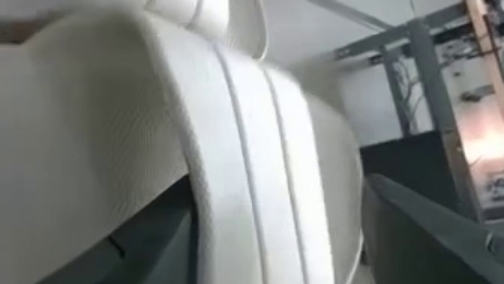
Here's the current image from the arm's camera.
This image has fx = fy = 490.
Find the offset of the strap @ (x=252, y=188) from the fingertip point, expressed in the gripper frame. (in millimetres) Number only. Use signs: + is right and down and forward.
(-10, -7, -11)
